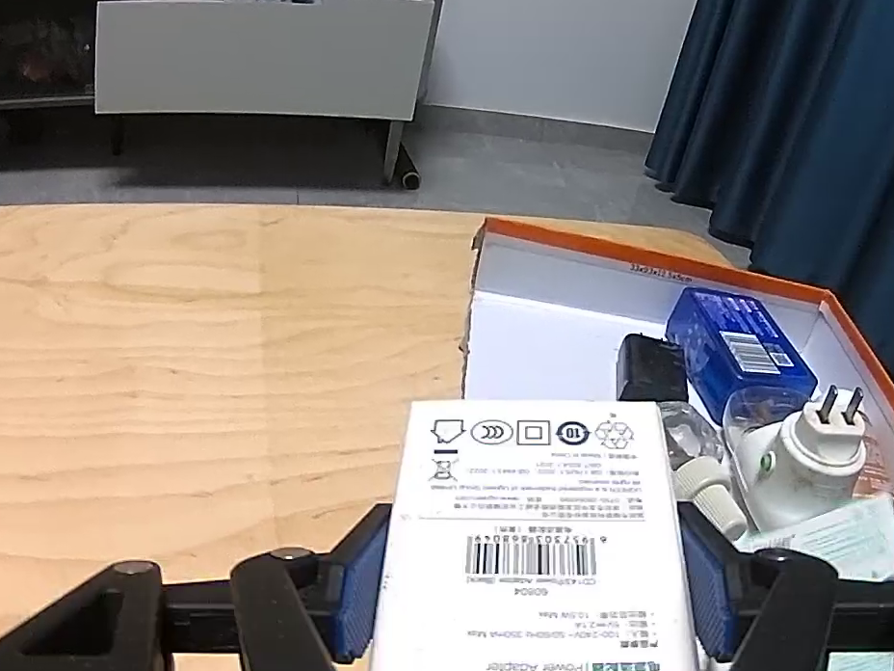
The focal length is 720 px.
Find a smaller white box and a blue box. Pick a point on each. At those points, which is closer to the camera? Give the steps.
Smaller white box: pixel (536, 591), depth ≈ 10.9 cm
Blue box: pixel (733, 347), depth ≈ 39.4 cm
Compare the depths: 10.9 < 39.4
Closer to the camera: smaller white box
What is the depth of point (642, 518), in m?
0.12
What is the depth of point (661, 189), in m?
1.81
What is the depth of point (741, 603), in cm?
9.9
